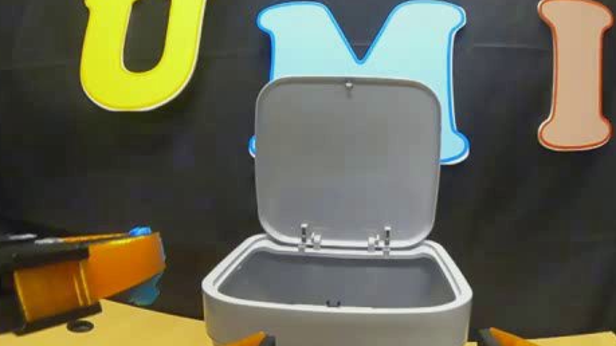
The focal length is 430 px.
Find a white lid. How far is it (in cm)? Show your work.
Position in the image: (345, 129)
Edges: (255, 162), (438, 162)
Size in the image = 438 - 255 = 183 px
Physical size ≈ 18.5 cm
Distance = focal length × physical size / size in the image = 430 × 18.5 / 183 = 43.5 cm
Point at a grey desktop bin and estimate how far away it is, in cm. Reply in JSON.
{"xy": [340, 283], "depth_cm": 44.6}
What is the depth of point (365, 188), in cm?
43.7
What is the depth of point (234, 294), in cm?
33.8
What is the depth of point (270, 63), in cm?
65.5
